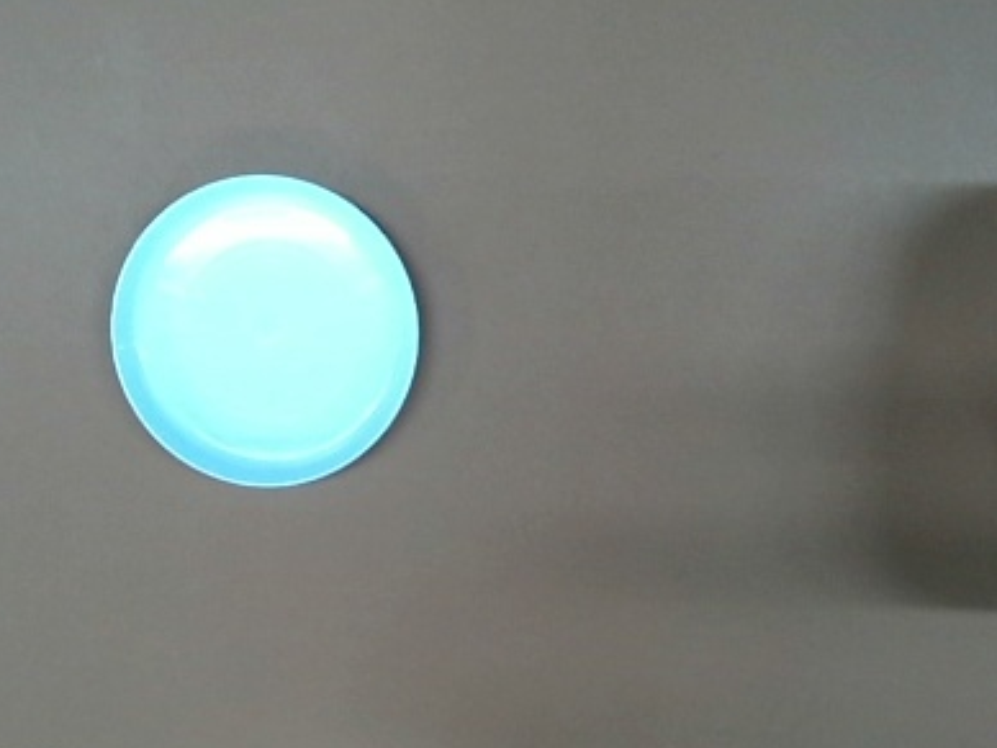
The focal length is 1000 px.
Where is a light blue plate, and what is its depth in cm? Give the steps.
Pixel: (265, 302)
Edges: (264, 176), (264, 487)
Span in the image = 487 - 176 = 311 px
Actual span ≈ 18.5 cm
Depth = focal length × actual span / span in the image = 1000 × 18.5 / 311 = 59.5 cm
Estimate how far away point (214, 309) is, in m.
0.60
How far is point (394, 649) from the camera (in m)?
0.64
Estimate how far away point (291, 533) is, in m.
0.63
